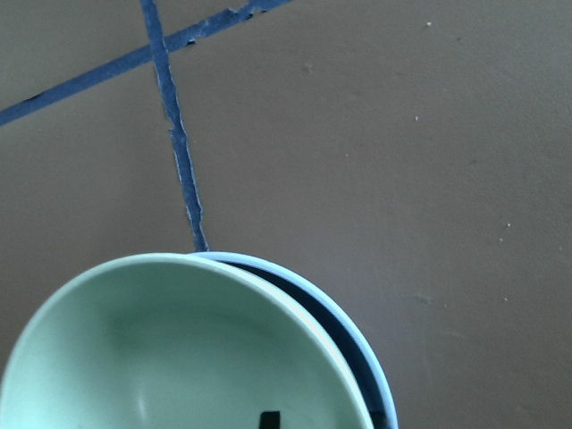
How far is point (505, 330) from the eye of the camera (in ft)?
0.614

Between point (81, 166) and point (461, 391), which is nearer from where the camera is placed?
point (461, 391)

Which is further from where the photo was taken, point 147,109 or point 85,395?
point 147,109

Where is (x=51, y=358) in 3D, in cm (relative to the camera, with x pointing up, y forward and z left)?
(-6.3, 17.8, 10.2)

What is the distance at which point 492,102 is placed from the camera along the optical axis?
18.8 cm

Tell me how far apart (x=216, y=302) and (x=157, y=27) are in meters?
0.164

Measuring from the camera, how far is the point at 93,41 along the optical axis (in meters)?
0.254

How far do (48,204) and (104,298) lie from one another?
0.123m

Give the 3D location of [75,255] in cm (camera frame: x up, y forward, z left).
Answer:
(-2.6, 25.9, 13.3)

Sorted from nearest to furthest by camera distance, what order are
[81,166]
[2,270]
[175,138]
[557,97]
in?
[557,97], [175,138], [81,166], [2,270]

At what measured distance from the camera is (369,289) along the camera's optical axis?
20.5 centimetres

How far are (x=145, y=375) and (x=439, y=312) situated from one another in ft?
0.465

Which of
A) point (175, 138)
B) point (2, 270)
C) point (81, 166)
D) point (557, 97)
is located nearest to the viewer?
point (557, 97)

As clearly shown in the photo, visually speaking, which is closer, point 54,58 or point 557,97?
point 557,97

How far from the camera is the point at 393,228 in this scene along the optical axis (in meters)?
0.202

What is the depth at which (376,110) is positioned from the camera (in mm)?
203

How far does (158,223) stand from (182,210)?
1.8 cm

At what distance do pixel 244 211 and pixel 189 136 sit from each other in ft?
0.177

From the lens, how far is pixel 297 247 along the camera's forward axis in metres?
0.216

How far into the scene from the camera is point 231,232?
0.227 metres

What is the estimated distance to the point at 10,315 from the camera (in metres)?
0.275

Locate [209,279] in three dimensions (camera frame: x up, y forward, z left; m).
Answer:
(-0.029, 0.180, 0.034)

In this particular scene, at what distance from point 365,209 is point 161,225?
11.7 centimetres
